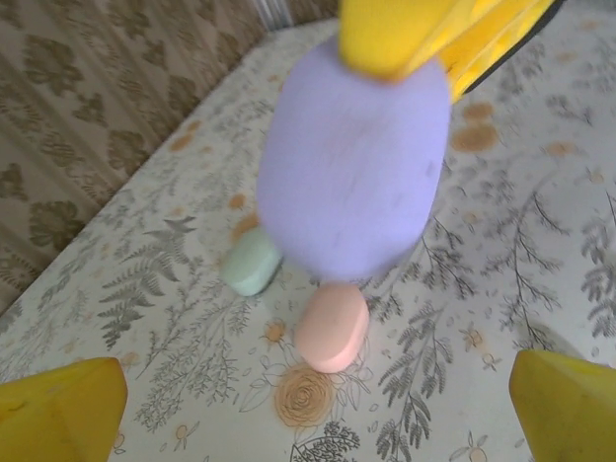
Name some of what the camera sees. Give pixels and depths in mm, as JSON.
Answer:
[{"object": "green case", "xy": [252, 263], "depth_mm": 305}, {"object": "pink case", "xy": [332, 327], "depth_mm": 238}]

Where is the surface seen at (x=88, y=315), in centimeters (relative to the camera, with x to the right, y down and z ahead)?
(-21.7, 8.4, 37.8)

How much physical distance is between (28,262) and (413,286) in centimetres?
46.2

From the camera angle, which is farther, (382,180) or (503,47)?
(503,47)

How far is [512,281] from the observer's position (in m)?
0.242

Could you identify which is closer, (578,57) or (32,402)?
(32,402)

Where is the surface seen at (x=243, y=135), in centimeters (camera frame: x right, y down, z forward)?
(-8.5, -12.6, 51.0)

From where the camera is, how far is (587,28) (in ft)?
1.277

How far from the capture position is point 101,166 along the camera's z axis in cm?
53.0

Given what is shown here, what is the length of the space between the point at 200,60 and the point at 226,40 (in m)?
0.077

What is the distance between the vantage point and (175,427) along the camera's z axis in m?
0.261

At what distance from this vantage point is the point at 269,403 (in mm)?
248

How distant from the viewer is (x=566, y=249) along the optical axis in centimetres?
24.3

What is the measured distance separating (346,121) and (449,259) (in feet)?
0.695

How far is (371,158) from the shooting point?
0.082 meters

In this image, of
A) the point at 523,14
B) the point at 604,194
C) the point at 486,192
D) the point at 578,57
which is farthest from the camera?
the point at 578,57

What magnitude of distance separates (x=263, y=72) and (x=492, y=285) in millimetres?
524

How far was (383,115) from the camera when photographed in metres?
0.083
